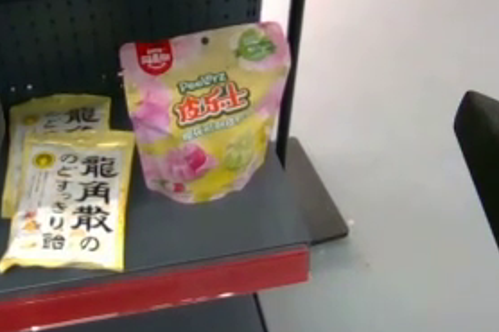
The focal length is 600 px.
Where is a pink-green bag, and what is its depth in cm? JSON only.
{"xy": [207, 104], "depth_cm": 62.0}
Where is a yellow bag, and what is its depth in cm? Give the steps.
Location: (65, 198)
Edge pixels: (17, 198), (126, 208)
Size in the image = √((126 - 17)² + (208 - 198)²) = 109 px
True size ≈ 12.4 cm
Distance = focal length × true size / size in the image = 600 × 12.4 / 109 = 68.3 cm
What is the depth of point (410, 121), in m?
1.53
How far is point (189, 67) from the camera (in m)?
0.59
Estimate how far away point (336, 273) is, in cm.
124.1
